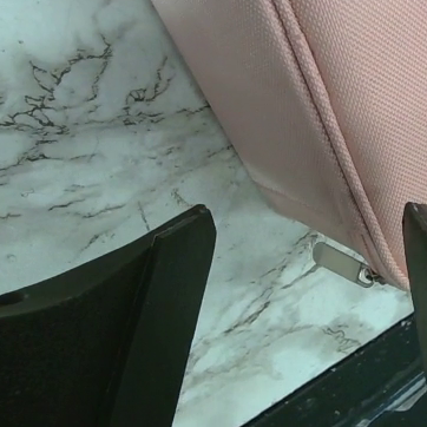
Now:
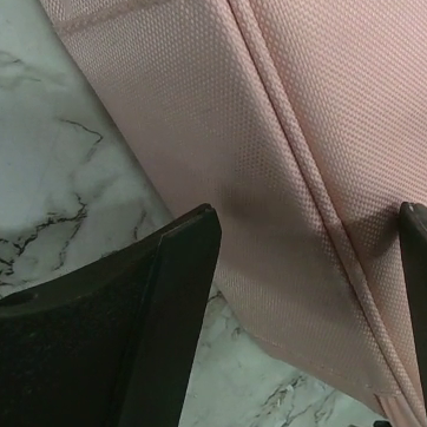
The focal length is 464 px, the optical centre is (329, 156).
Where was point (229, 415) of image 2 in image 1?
[262, 248]
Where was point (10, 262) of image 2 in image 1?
[50, 89]
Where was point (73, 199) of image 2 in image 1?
[98, 39]
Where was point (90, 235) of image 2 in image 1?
[117, 72]
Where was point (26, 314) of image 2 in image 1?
on the gripper
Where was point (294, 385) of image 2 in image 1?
hidden
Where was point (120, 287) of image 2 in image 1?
on the gripper
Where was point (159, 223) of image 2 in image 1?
[181, 67]
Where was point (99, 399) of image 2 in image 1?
on the gripper
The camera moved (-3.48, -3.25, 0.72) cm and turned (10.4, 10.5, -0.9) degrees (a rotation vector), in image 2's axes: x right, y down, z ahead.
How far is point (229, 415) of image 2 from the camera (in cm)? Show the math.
In image 1: (262, 248)
Lens distortion: small
Corrected for the turn = (262, 248) rotated by (-10.4, -10.5, 0.9) degrees = (163, 345)
Shift in y = 345 - 415 = -70 px
Pixels from centre = 345 - 156 = 189 px
Depth = (focal length × move down - pixels from centre × move ahead) / shift = (464 × (-3.25) - 189 × 0.72) / (-70) = (-1508 - 136.08) / (-70) = -1644.08 / (-70) = 23.5 cm
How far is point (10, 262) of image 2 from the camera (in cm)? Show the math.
In image 1: (50, 89)
Lens distortion: too large to triangulate
Depth ≈ 15.3 cm
